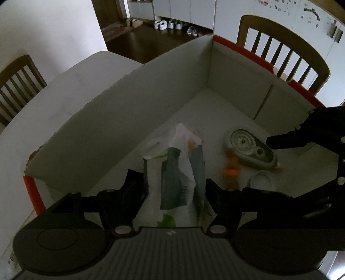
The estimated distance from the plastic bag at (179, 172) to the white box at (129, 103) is 4 inches.
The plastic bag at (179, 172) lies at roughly 5 inches from the camera.
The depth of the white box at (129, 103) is 6 inches.
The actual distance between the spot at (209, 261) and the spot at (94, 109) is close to 6 inches.
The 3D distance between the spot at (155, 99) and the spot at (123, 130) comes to 2 inches.
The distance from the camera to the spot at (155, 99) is 8 inches.
